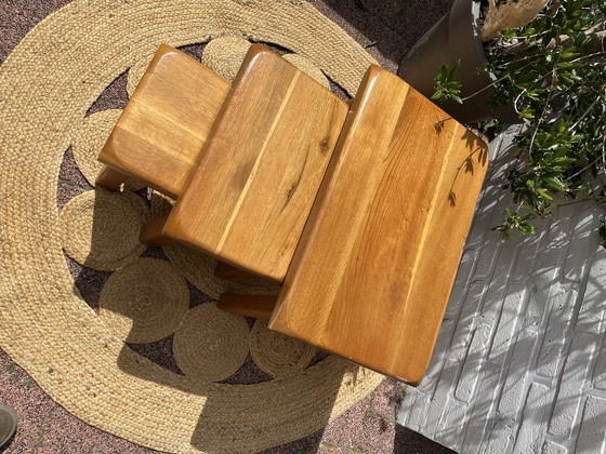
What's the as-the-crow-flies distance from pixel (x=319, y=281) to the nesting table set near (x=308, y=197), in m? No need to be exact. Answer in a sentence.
The straight-line distance between pixel (x=319, y=281) and the nesting table set near (x=308, y=197) is 0.16 metres.
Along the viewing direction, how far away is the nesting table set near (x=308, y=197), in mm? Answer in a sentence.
In camera coordinates, the nesting table set near (x=308, y=197) has a depth of 1620 millimetres.
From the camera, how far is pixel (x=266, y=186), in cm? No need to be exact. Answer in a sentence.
Pixel (x=266, y=186) is at a depth of 157 centimetres.
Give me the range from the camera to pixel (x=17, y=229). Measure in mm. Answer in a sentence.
The estimated depth of pixel (x=17, y=229) from the camera is 1872 millimetres.
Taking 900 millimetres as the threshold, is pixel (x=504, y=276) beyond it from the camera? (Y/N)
Y
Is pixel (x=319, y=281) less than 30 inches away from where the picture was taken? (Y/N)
N
